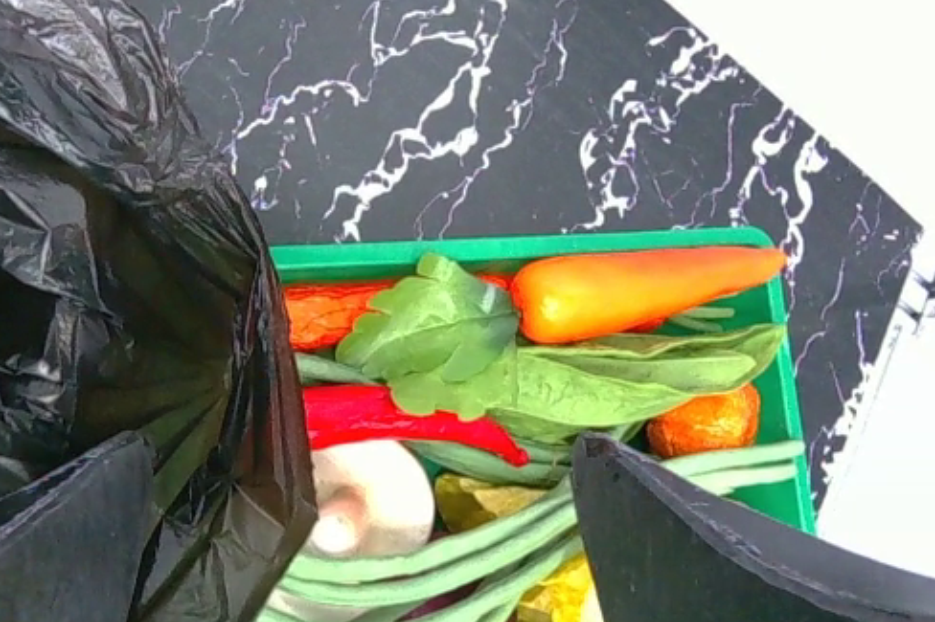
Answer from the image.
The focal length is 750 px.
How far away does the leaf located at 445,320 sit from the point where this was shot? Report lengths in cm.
I'd estimate 38.2 cm.
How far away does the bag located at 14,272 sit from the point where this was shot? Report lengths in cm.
I'd estimate 12.6 cm.
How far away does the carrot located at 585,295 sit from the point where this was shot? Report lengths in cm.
I'd estimate 38.4 cm.
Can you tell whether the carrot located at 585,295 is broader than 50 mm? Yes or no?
No
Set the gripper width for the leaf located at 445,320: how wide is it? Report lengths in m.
0.065 m, roughly.
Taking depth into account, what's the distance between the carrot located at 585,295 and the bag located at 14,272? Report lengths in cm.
I'd say 30.9 cm.
